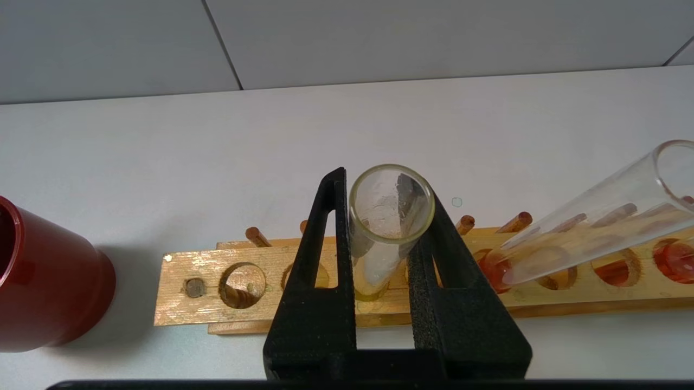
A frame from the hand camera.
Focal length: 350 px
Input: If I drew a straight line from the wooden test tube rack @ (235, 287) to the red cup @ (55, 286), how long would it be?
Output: 0.111 m
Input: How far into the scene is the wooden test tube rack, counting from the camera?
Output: 0.182 m
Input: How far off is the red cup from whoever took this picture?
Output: 0.200 m
